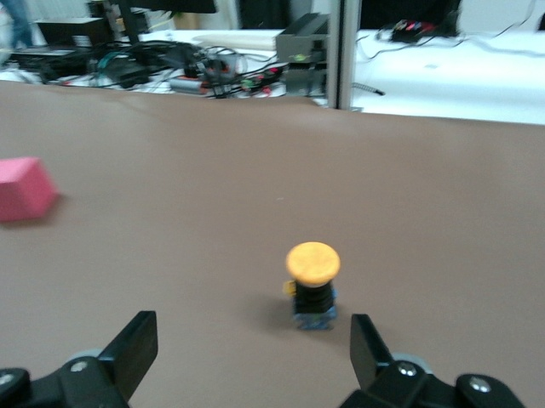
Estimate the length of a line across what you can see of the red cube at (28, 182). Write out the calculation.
Actual size ~ 7.8 cm
Edges: (28, 157), (28, 218)
Size in the image = 218 - 157 = 61 px
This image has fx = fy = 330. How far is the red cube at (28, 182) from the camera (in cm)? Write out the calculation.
Distance from the camera = focal length * actual size / size in the image = 330 * 7.8 / 61 = 42.2 cm
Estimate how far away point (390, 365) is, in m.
0.11
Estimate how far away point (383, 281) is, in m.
0.31
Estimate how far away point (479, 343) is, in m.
0.26
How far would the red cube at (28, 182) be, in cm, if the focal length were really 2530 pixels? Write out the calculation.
Distance from the camera = focal length * actual size / size in the image = 2530 * 7.8 / 61 = 323.5 cm
